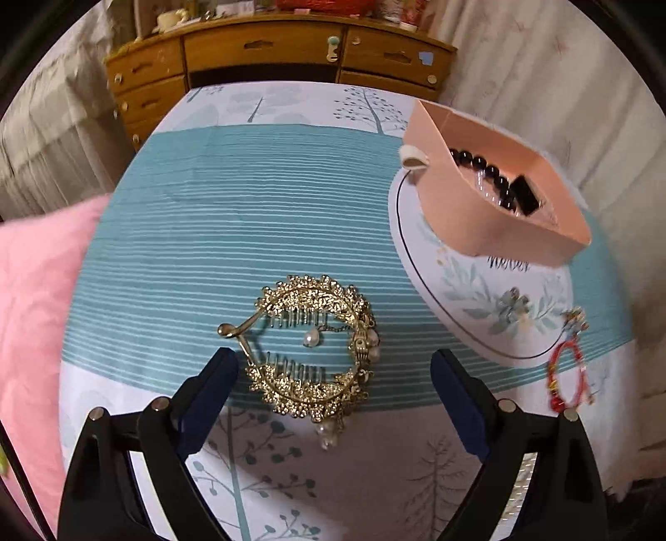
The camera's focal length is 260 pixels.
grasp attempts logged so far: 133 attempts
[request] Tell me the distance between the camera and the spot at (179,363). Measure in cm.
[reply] Estimated at 11.0 centimeters.
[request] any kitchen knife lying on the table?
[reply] no
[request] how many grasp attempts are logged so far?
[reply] 133 attempts
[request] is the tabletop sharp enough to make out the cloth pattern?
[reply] yes, reasonably sharp
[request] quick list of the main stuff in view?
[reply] gold hair clip, pink box, beaded bracelets, patterned tablecloth, wooden drawers, pink cushion
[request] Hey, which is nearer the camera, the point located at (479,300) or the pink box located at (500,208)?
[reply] Closer: the pink box
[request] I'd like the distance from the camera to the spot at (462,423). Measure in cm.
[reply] About 7.4 centimeters.
